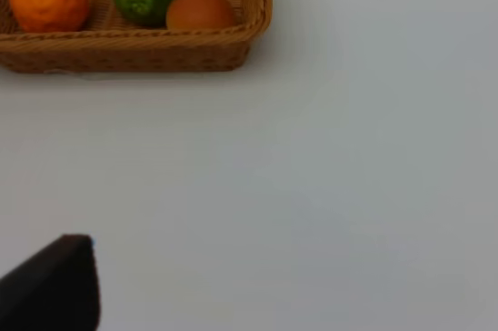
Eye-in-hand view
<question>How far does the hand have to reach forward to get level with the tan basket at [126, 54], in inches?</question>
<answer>16.0</answer>
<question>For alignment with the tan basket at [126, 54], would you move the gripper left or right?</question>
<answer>left</answer>
